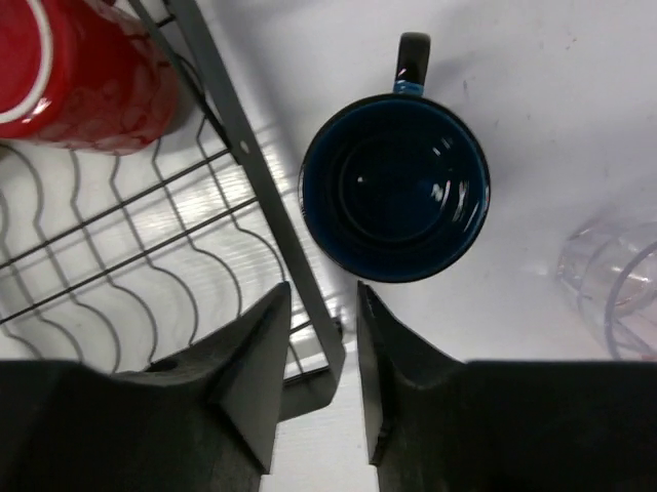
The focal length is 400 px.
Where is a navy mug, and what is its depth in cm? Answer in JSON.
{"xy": [395, 183], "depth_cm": 26.7}
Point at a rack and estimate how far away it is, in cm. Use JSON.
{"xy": [136, 253], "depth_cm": 30.6}
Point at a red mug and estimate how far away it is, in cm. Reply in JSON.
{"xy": [87, 82], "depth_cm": 19.1}
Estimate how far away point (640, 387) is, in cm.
3.2
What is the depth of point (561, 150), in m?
0.252
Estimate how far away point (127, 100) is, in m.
0.221
